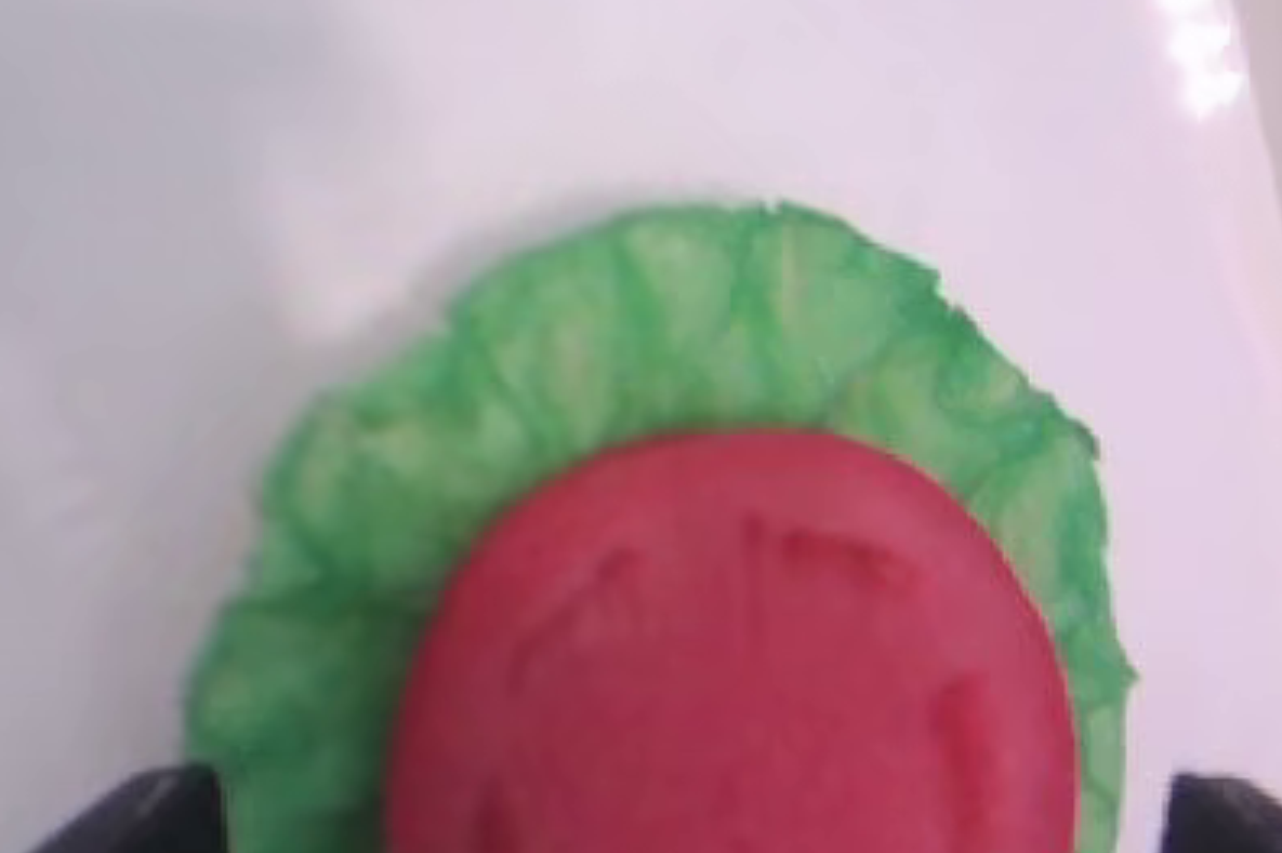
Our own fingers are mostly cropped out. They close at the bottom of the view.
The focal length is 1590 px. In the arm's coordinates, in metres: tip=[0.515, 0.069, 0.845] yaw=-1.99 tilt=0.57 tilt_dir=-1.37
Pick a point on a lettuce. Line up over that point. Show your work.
Lettuce: at (339, 737)
Where the gripper would land: (531, 745)
Offset right in the image ≈ -0.014 m
Offset up in the image ≈ -0.002 m
Image right, in the arm's axes = (cos(yaw), sin(yaw)) = (cos(-1.99), sin(-1.99)) = (-0.407, -0.913)
Image up, in the arm's axes = (-sin(yaw), cos(yaw)) = (0.913, -0.407)
Move = offset right × image right + offset up × image up = -0.014 × (-0.407, -0.913) + (-0.002) × (0.913, -0.407) = (0.004, 0.014) m
Goal = tip + move = (0.515, 0.069) + (0.004, 0.014) = (0.519, 0.083) m
Distance to move = √(0.004² + 0.014²) = 0.015 m
Lined up before moving (within 0.02 m)? 0.015 < 0.02, so yes
